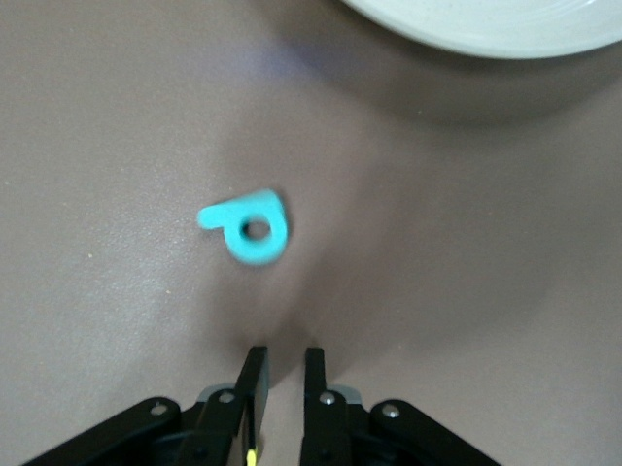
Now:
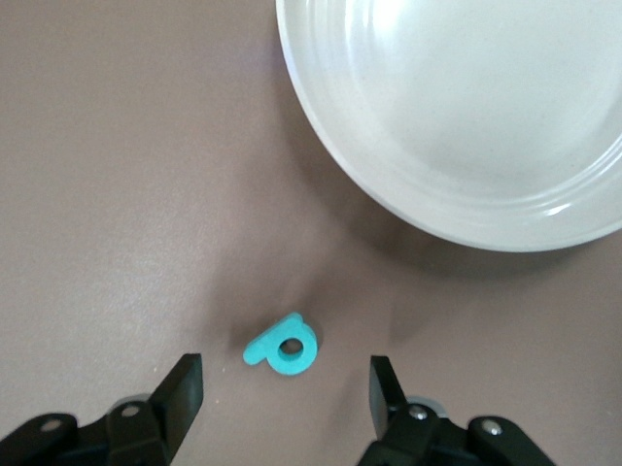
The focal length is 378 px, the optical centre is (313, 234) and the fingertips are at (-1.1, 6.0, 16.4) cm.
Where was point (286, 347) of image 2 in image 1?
[251, 231]
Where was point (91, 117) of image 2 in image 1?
out of view
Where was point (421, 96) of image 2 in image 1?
out of view
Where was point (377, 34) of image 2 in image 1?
out of view
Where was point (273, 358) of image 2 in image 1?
[232, 234]
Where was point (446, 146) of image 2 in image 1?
out of view
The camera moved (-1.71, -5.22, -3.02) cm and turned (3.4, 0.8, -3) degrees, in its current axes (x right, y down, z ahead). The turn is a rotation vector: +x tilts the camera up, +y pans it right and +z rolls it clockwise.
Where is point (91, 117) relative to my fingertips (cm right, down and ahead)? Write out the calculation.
Same point in image 1: out of view, so can't triangulate
Depth by eye: about 16.9 cm
Right of the camera = (x - centre x) * depth / focal length = (91 - 313) * 16.9 / 378 = -9.9 cm
Down from the camera = (y - centre y) * depth / focal length = (117 - 234) * 16.9 / 378 = -5.2 cm
Offset = (right, down, depth) - fingertips = (-9.9, -5.2, 16.9) - (-1.1, 6.0, 16.4) = (-8.8, -11.2, 0.5) cm
Is that point where the fingertips would close? no
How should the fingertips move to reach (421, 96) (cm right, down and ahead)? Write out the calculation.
Same point in image 1: out of view, so can't triangulate
Depth by eye: about 16.6 cm
Right of the camera = (x - centre x) * depth / focal length = (421 - 313) * 16.6 / 378 = 4.7 cm
Down from the camera = (y - centre y) * depth / focal length = (96 - 234) * 16.6 / 378 = -6.1 cm
Offset = (right, down, depth) - fingertips = (4.7, -6.1, 16.6) - (-1.1, 6.0, 16.4) = (5.8, -12.1, 0.2) cm
Is that point where the fingertips would close? no
